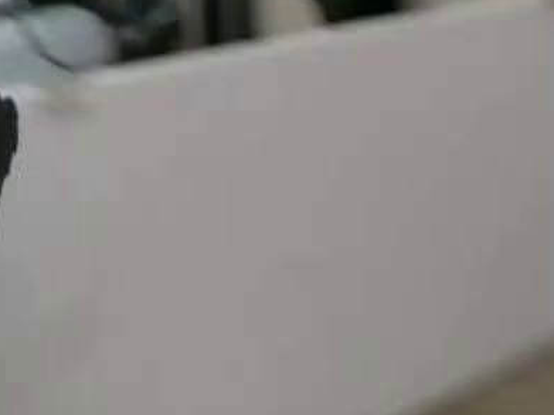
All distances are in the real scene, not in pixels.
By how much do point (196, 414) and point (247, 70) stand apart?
11.13 inches

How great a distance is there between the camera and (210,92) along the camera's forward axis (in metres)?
0.704

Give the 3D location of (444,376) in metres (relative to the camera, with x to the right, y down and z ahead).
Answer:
(0.217, 0.163, 0.934)

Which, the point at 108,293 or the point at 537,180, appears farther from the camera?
the point at 537,180

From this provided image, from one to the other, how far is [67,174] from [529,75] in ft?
2.006

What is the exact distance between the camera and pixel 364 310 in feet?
2.787

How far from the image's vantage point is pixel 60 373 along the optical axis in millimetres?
675

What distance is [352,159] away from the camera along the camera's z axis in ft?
2.641

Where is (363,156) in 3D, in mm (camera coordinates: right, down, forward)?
(99, -46, 811)

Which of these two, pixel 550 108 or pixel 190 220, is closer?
pixel 190 220

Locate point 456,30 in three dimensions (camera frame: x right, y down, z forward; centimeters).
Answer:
(22.2, -16.6, 85.6)

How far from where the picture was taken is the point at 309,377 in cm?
82.5

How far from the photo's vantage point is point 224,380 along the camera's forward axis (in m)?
0.770

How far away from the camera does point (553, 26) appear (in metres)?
0.934

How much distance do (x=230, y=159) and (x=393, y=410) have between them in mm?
346

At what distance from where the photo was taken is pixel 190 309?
28.89 inches

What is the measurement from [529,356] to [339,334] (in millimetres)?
334

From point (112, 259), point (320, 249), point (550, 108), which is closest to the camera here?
point (112, 259)

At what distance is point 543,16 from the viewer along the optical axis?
36.36 inches

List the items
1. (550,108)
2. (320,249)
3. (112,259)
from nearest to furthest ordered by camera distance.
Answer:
(112,259) → (320,249) → (550,108)

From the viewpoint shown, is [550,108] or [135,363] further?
[550,108]

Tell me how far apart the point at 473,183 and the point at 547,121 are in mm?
141

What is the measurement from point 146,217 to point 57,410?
0.164 meters
